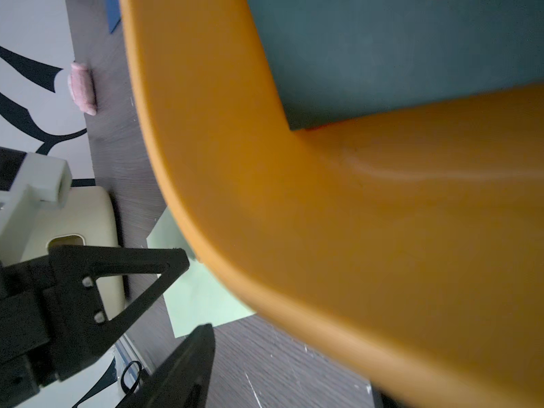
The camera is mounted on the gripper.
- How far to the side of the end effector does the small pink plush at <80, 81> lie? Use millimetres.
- Left 315 mm.
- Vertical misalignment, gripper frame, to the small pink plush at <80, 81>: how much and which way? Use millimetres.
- Up 90 mm.
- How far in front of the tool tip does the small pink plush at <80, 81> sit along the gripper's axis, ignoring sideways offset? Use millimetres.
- 302 mm.
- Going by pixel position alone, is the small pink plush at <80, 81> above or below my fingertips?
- Above.
